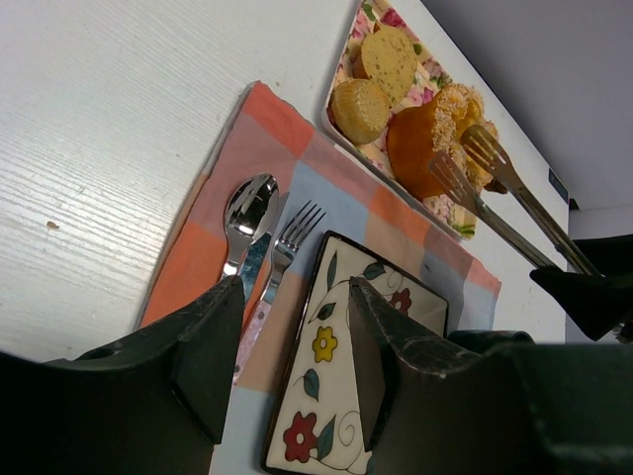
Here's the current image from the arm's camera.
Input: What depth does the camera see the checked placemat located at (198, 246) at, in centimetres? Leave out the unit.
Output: 29.5
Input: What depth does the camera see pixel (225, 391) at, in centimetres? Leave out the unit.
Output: 12.0
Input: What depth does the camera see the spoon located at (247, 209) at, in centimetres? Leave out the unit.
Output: 31.1
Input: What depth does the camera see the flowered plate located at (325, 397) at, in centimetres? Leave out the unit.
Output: 35.3
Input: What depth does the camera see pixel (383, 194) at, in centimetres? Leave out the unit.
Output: 44.0
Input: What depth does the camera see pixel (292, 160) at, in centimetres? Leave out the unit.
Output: 36.4
